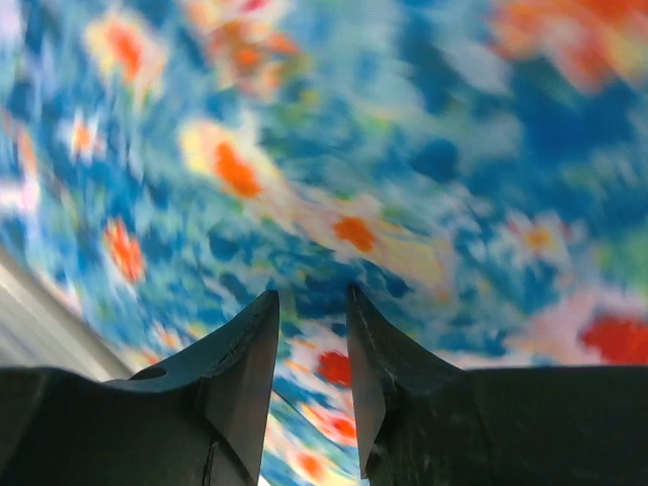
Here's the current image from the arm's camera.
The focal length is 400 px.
Comparing how far the spot at pixel (59, 206) and the spot at pixel (324, 116) are from the camera, the farther is the spot at pixel (59, 206).
In camera coordinates, the spot at pixel (307, 354) has a depth of 16 cm.
Of the spot at pixel (254, 178) and the spot at pixel (78, 153), the camera is farther from the spot at pixel (78, 153).
Between the spot at pixel (307, 354) and the spot at pixel (122, 149), the distance is 10 cm.
The spot at pixel (123, 118) lies at a distance from the spot at pixel (78, 153) of about 3 cm.
In camera coordinates, the spot at pixel (122, 149) has a depth of 15 cm.
The camera is separated from the spot at pixel (123, 118) by 14 cm.
